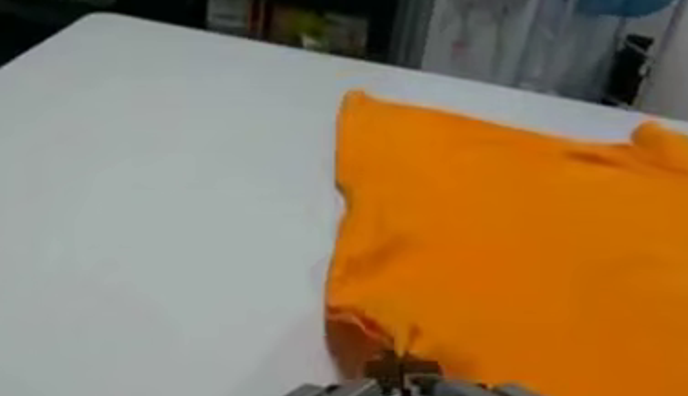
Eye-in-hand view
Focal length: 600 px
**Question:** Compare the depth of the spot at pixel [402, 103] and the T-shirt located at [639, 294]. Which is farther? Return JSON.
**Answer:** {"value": "spot at pixel [402, 103]"}

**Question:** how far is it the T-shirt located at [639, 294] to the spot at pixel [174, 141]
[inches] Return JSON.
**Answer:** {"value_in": 14.1}

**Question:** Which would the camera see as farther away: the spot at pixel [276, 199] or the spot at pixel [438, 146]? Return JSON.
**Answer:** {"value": "spot at pixel [438, 146]"}

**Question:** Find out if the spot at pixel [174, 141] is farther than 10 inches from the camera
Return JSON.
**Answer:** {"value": true}

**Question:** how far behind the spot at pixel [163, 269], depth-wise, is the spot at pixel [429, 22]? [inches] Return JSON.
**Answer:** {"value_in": 55.2}

